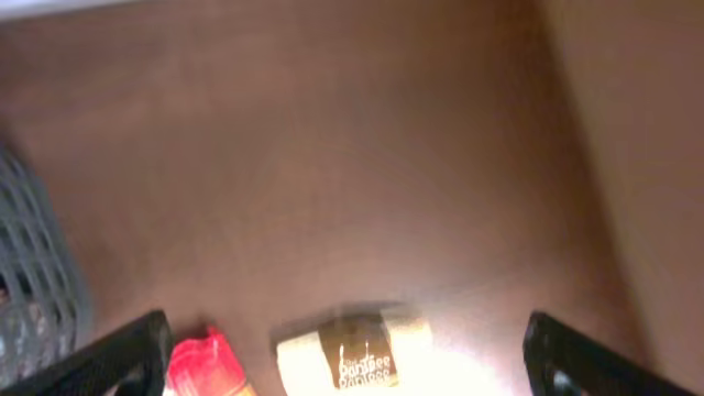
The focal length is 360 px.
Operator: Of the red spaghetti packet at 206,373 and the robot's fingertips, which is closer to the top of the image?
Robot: the robot's fingertips
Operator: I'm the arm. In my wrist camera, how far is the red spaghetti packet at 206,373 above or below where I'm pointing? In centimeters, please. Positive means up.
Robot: -22.1
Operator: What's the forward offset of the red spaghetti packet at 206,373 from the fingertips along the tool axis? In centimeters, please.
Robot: 16.5
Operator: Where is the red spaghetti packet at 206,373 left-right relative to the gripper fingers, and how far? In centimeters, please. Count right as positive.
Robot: -13.7
